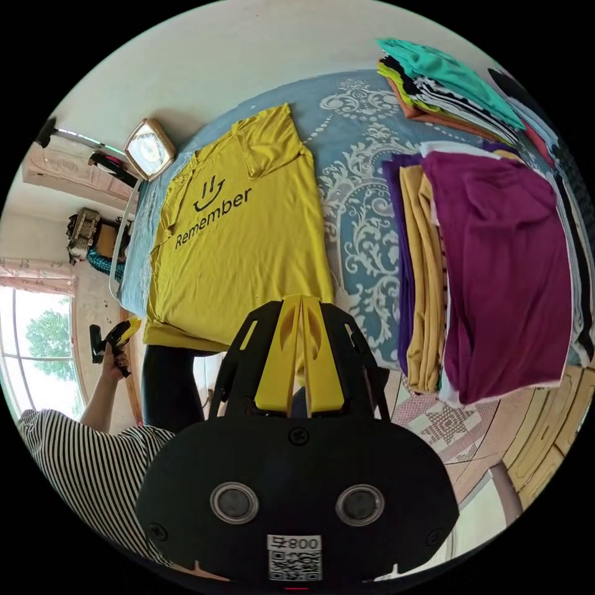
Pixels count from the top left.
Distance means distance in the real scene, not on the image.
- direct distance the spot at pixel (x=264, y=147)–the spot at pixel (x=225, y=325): 18.4 in
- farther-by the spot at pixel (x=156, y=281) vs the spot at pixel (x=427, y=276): 12.9 in
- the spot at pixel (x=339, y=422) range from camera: 1.9 in
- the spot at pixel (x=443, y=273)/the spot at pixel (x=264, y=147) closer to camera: The spot at pixel (x=443, y=273)
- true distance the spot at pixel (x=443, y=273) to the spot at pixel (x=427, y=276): 0.9 in
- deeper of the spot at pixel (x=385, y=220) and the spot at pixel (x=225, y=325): The spot at pixel (x=225, y=325)
